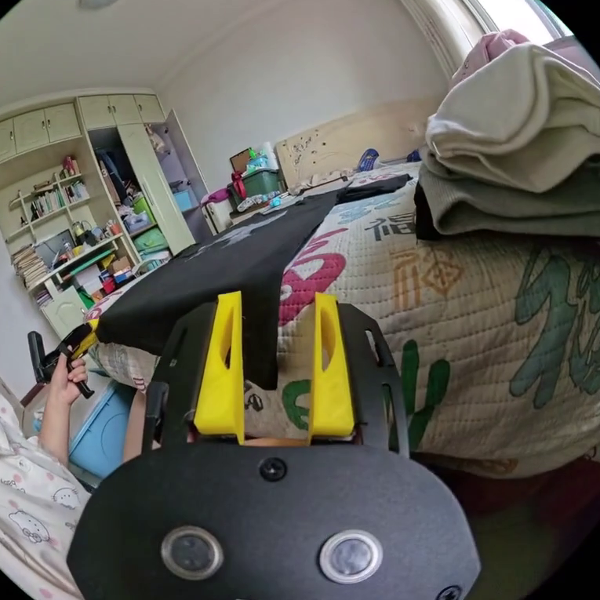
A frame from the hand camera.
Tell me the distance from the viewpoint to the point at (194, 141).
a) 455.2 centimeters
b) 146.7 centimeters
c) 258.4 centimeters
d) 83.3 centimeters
c
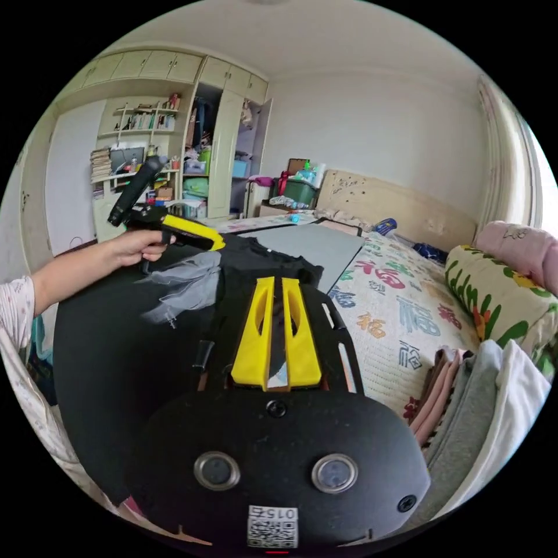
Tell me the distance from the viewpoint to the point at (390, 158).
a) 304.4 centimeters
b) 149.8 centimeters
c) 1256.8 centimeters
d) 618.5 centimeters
b
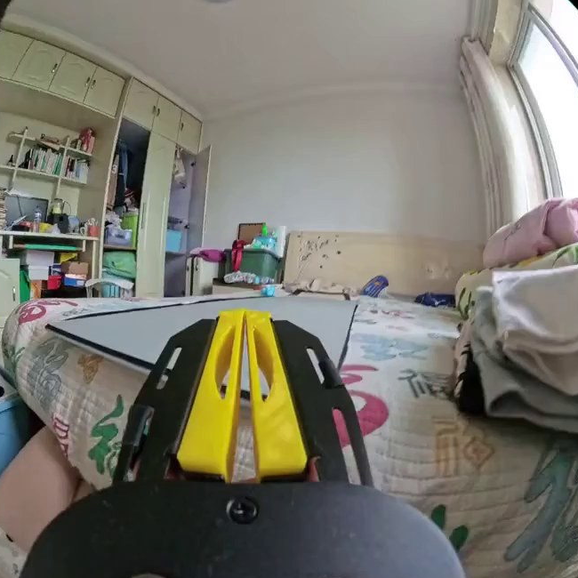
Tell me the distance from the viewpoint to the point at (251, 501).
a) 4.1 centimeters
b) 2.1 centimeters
a
